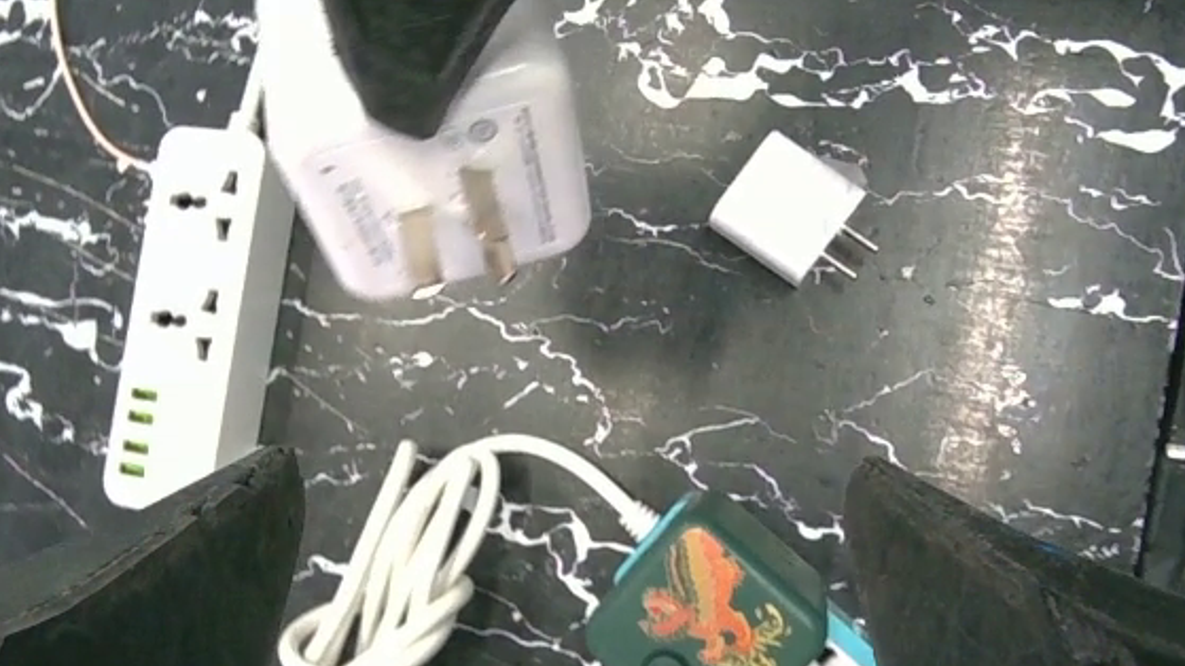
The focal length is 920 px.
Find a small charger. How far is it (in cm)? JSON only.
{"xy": [789, 206], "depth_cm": 33.5}
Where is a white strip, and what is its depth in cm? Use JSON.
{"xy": [196, 323], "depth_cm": 37.2}
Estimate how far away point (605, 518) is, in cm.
36.7
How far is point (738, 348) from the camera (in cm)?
36.2
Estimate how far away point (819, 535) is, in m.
0.352
